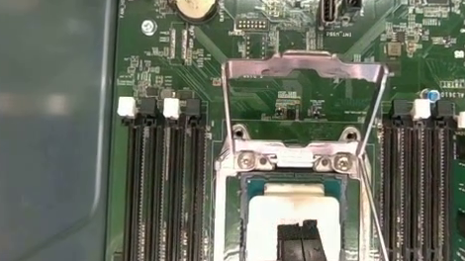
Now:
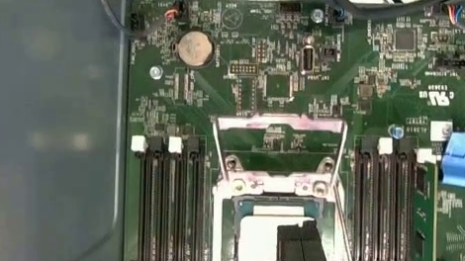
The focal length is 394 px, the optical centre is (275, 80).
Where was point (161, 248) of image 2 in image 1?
[152, 237]
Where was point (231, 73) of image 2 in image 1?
[237, 29]
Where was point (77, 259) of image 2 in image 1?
[46, 243]
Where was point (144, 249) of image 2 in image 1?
[132, 238]
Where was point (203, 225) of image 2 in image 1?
[203, 209]
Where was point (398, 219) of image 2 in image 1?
[434, 199]
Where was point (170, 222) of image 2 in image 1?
[163, 206]
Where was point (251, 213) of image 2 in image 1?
[262, 192]
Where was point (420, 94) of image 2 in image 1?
[456, 54]
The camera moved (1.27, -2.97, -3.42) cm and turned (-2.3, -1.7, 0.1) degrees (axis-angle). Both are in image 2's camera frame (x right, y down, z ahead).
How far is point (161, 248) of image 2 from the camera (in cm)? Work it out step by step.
In image 1: (152, 237)
Lens distortion: small
Without the rotation = (152, 237) rotated by (2.3, 1.7, -0.1) degrees = (167, 218)
Parallax in y = 218 - 248 = -30 px
Pixels from centre = 218 - 80 = 138 px
Depth = (focal length × move down - pixels from centre × move ahead) / parallax = (394 × (-2.97) - 138 × (-3.42)) / (-30) = (-1170.18 - (-471.96)) / (-30) = -698.22 / (-30) = 23.3 cm
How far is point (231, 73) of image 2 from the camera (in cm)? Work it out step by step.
In image 1: (237, 29)
Lens distortion: small
Without the rotation = (237, 29) rotated by (2.3, 1.7, -0.1) degrees = (248, 13)
Parallax in y = 13 - 73 = -60 px
Pixels from centre = 13 - 80 = -67 px
Depth = (focal length × move down - pixels from centre × move ahead) / parallax = (394 × (-2.97) - (-67) × (-3.42)) / (-60) = (-1170.18 - 229.14) / (-60) = -1399.32 / (-60) = 23.3 cm
